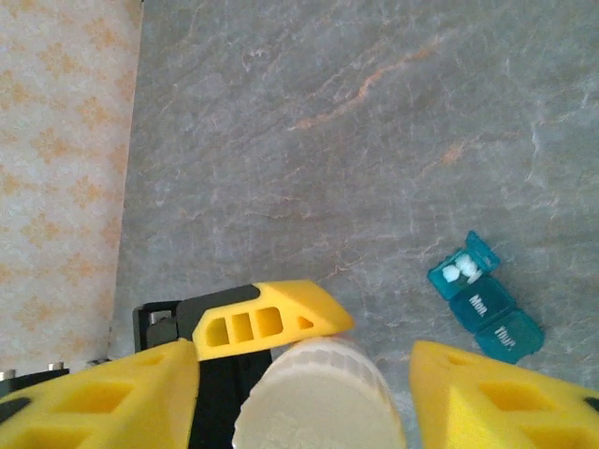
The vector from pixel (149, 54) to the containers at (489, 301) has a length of 0.62m.
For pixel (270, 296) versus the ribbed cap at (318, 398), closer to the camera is the ribbed cap at (318, 398).
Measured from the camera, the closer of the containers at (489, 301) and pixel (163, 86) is the containers at (489, 301).
